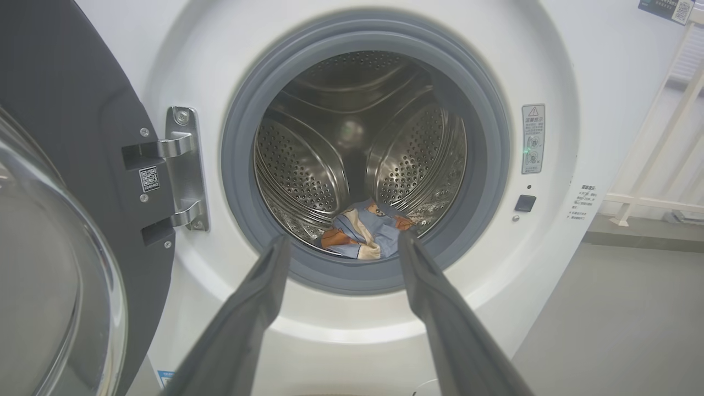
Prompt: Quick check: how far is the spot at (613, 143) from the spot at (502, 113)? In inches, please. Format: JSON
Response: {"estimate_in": 5.4}

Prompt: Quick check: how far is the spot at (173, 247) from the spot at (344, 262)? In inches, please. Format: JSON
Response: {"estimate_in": 9.2}

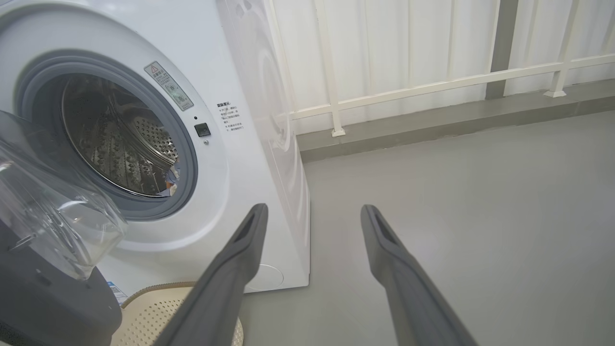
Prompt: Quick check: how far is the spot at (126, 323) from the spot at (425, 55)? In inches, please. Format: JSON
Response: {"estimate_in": 55.1}

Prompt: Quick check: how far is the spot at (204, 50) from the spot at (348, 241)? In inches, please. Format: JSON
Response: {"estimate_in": 23.9}

